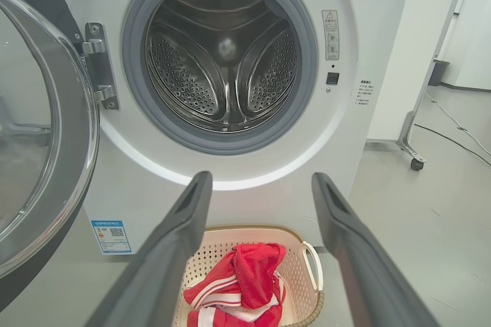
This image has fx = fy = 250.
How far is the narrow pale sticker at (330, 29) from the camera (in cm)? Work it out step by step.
True size ≈ 7.7 cm
Edges: (329, 10), (333, 59)
Apparent size = sqrt((333 - 329)^2 + (59 - 10)^2) = 49 px
Depth = focal length * true size / apparent size = 250 * 7.7 / 49 = 39.3 cm
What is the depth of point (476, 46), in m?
2.677
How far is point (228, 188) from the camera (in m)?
0.513
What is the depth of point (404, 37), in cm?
96.7
